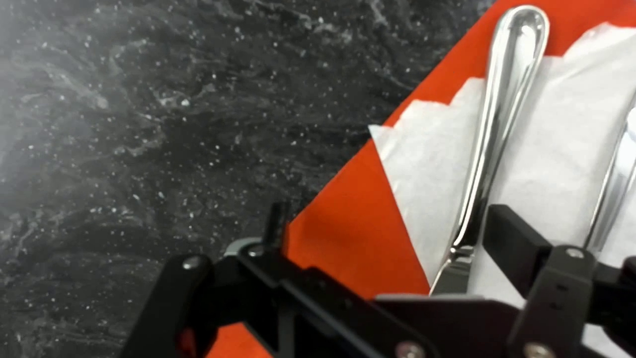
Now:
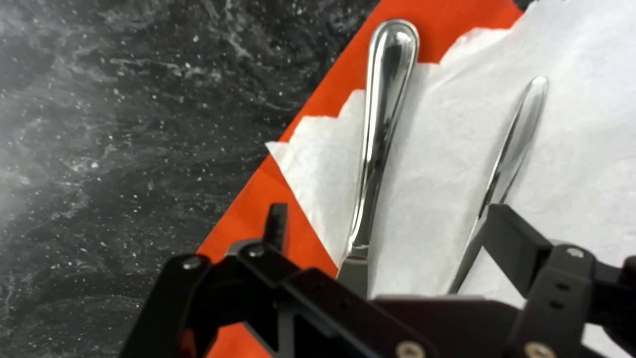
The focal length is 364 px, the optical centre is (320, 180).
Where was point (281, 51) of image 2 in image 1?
[421, 28]
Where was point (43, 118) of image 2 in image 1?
[150, 40]
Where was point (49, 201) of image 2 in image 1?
[119, 131]
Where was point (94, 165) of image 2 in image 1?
[185, 102]
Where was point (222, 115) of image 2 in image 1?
[340, 79]
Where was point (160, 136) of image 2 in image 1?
[267, 87]
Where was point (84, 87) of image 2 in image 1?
[206, 18]
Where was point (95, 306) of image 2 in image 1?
[123, 269]
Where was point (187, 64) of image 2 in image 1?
[320, 19]
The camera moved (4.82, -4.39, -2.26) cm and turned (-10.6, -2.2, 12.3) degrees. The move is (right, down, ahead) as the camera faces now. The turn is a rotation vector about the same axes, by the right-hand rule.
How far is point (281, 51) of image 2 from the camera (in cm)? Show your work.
In image 1: (421, 28)
Lens distortion: small
Without the rotation = (421, 28) rotated by (10.6, 2.2, -12.3) degrees = (401, -83)
Disparity in y = -83 - 51 = -134 px
Pixels from centre = -83 - 180 = -263 px
Depth = (focal length * move down - pixels from centre * move ahead) / disparity = (364 * (-4.39) - (-263) * (-2.26)) / (-134) = (-1597.96 - 594.38) / (-134) = -2192.34 / (-134) = 16.4 cm
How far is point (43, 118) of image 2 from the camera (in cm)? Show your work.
In image 1: (150, 40)
Lens distortion: small
Without the rotation = (150, 40) rotated by (10.6, 2.2, -12.3) degrees = (119, 3)
Disparity in y = 3 - 118 = -115 px
Pixels from centre = 3 - 180 = -177 px
Depth = (focal length * move down - pixels from centre * move ahead) / disparity = (364 * (-4.39) - (-177) * (-2.26)) / (-115) = (-1597.96 - 400.02) / (-115) = -1997.98 / (-115) = 17.4 cm
